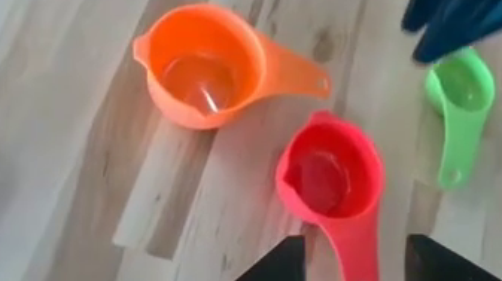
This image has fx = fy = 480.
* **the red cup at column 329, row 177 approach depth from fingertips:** 29.0 centimeters
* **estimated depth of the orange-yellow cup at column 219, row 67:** 40.0 centimeters
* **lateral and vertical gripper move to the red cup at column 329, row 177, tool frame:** left 0.1 centimeters / down 8.7 centimeters
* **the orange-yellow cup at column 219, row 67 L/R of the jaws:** left
